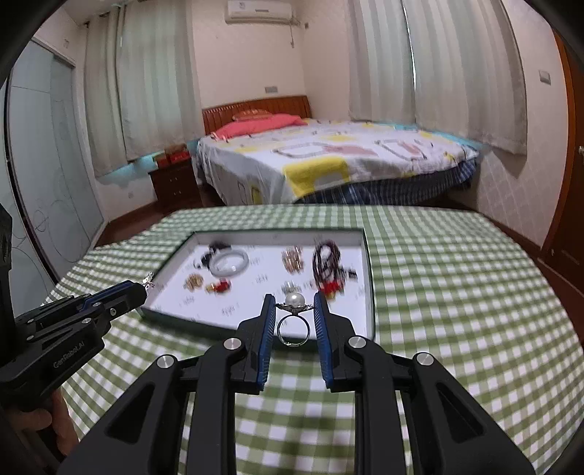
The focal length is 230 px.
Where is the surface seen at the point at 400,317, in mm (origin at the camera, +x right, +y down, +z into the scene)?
(131, 89, 246)

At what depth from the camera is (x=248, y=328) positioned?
3.43 inches

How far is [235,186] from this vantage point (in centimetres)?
103.6

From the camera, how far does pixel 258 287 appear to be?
0.320 m

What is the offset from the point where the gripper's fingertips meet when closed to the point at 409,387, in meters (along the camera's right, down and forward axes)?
(0.038, 0.011, -0.072)

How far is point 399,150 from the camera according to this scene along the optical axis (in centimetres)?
88.5

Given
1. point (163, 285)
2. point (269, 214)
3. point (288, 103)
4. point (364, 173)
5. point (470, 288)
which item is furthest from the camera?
point (288, 103)

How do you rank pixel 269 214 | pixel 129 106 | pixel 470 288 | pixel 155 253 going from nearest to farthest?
1. pixel 470 288
2. pixel 155 253
3. pixel 269 214
4. pixel 129 106

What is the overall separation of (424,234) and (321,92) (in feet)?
8.689

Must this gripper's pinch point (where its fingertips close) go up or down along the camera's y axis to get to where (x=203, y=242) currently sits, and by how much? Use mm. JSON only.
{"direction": "up", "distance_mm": 42}

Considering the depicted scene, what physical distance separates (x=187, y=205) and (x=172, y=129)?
881mm

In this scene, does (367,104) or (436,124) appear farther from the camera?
(367,104)

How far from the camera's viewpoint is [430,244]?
14.20 inches

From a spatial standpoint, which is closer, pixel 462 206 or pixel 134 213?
pixel 462 206

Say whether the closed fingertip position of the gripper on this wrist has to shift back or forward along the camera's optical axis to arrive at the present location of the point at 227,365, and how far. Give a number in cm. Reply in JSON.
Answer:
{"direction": "back", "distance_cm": 6.5}

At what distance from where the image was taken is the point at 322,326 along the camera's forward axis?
9.0 centimetres

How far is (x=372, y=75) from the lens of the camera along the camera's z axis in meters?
1.448

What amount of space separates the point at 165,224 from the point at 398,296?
64.0 cm

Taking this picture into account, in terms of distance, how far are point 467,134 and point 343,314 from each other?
5.122 feet

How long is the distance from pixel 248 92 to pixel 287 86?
54.1 centimetres

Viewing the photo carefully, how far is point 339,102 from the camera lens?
83.43 inches

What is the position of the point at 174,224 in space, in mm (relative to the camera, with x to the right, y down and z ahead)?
(-359, -62, 596)

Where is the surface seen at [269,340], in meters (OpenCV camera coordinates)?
(-0.010, 0.039, 0.086)

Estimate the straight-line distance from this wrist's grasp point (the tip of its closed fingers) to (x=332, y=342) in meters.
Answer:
0.053

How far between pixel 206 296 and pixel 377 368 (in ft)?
0.994

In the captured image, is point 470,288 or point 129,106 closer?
point 470,288

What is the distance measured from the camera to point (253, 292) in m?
0.312
